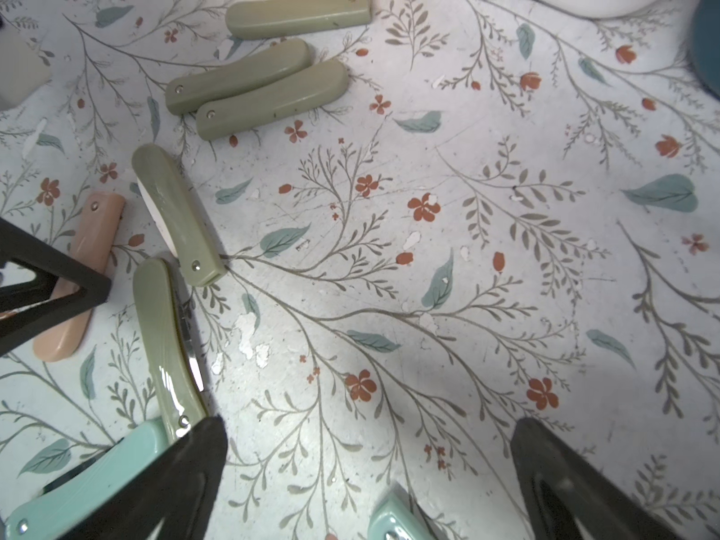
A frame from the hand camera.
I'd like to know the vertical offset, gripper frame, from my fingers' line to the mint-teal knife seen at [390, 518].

That's 7.9 cm down, gripper frame.

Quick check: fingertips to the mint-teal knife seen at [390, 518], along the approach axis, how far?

Close to 1.7 cm.

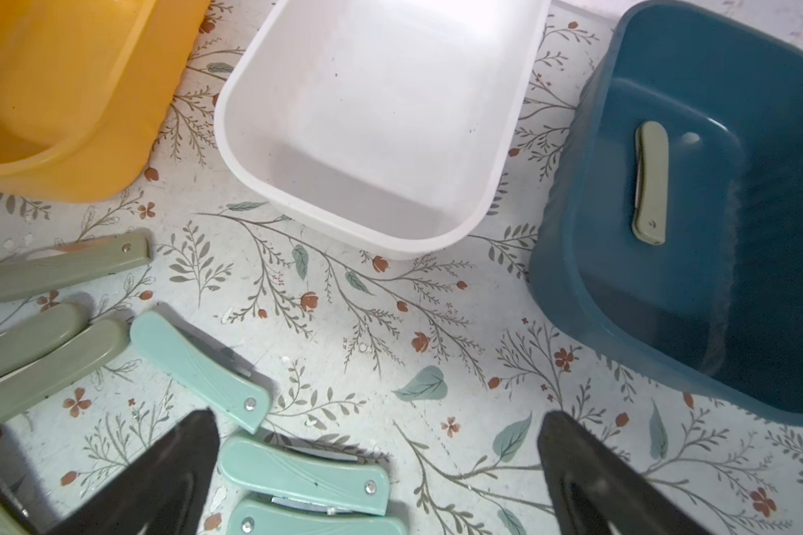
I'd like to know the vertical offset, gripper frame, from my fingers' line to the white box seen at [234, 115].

That's 5.9 cm up, gripper frame.

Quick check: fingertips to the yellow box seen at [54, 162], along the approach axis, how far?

Close to 11.4 cm.

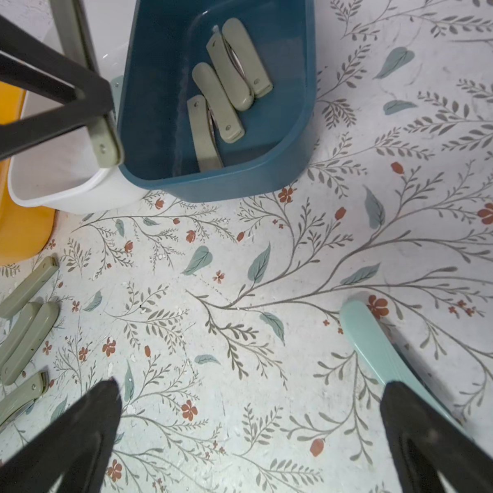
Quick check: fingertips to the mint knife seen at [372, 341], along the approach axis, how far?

Close to 7.1 cm.

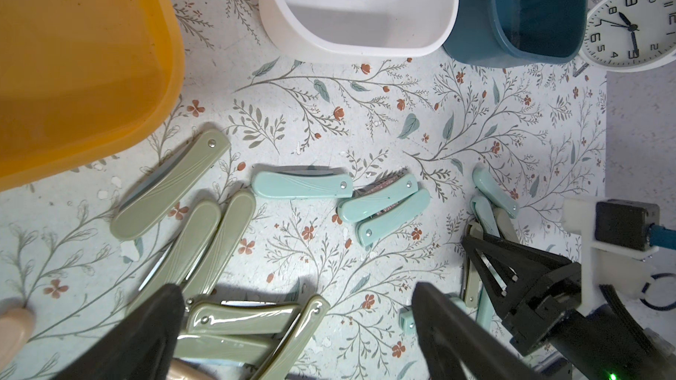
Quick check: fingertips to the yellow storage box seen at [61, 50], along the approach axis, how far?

Close to 11.3 cm.

